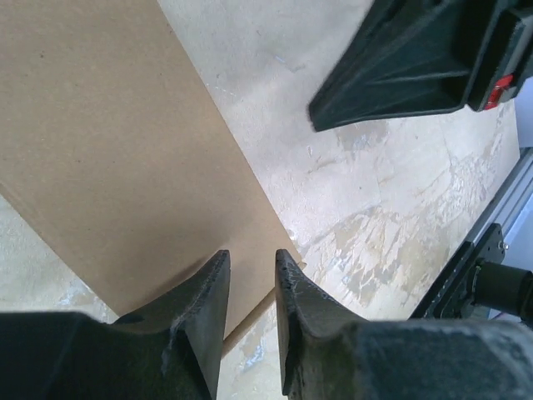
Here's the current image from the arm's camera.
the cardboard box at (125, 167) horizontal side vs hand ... left
